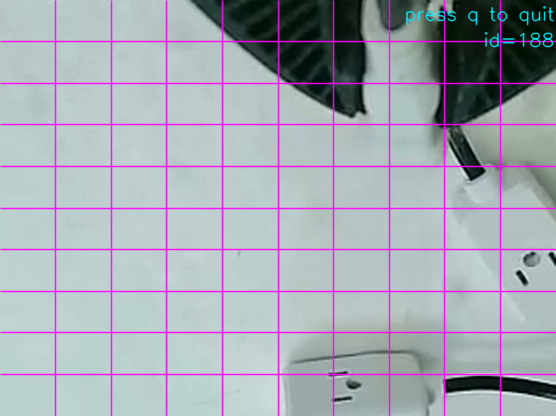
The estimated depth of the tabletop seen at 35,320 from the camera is 28.4 cm.
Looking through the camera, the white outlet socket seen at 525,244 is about 24.3 cm away.
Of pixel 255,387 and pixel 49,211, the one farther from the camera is pixel 255,387.
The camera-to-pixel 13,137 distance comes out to 24.5 cm.
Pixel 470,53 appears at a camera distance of 11.7 cm.
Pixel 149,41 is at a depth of 22.8 cm.
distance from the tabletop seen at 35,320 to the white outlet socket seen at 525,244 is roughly 16.8 cm
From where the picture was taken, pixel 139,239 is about 26.5 cm away.
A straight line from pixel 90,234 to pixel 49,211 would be 1.4 cm long.
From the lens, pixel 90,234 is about 26.4 cm away.
